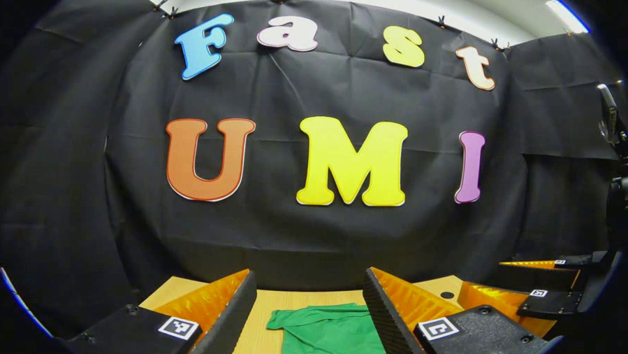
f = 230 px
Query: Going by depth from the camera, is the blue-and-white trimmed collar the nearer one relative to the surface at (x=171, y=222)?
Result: not visible
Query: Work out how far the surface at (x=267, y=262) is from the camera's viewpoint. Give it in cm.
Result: 64.2 centimeters
